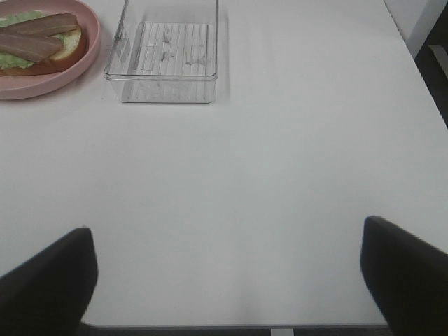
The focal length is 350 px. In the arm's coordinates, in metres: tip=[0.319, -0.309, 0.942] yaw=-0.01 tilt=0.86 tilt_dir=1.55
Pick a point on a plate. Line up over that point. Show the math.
Plate: at (21, 87)
Going straight down, the gripper lands at: (214, 308)
Offset right in the picture ≈ -0.233 m
Offset up in the picture ≈ 0.245 m
Picture right, in the arm's axes = (cos(yaw), sin(yaw)) = (cos(-0.01), sin(-0.01)) = (1.000, -0.010)
Picture up, in the arm's axes = (-sin(yaw), cos(yaw)) = (0.010, 1.000)
Move = offset right · picture right + offset up · picture up = -0.233 · (1.000, -0.010) + 0.245 · (0.010, 1.000) = (-0.231, 0.247) m
New position = tip + move = (0.319, -0.309) + (-0.231, 0.247) = (0.088, -0.062) m
Length of the move = √((-0.231)² + 0.247²) = 0.338 m
Lined up to begin with (within 0.02 m)? 0.338 ≥ 0.02, so no
